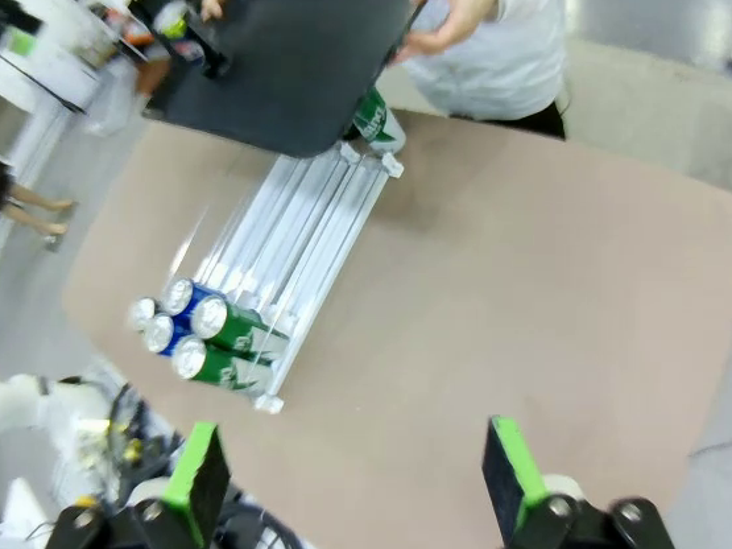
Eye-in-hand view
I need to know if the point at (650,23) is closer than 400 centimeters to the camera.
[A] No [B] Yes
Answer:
[B]
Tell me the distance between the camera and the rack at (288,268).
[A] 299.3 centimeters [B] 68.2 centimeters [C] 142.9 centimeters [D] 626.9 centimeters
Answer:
[B]
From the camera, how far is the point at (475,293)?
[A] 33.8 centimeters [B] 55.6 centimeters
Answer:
[B]
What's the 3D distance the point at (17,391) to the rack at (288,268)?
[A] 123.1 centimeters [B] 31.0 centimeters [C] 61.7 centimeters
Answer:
[C]
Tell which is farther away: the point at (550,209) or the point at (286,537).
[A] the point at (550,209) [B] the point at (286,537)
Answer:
[B]
